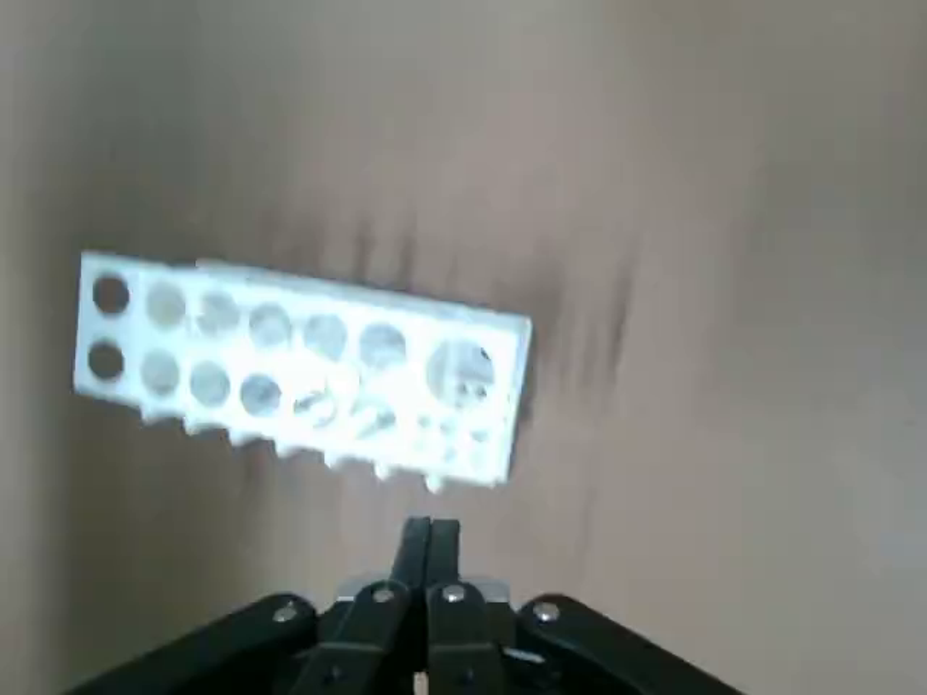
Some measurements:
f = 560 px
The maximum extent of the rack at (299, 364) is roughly 23.8 centimeters.
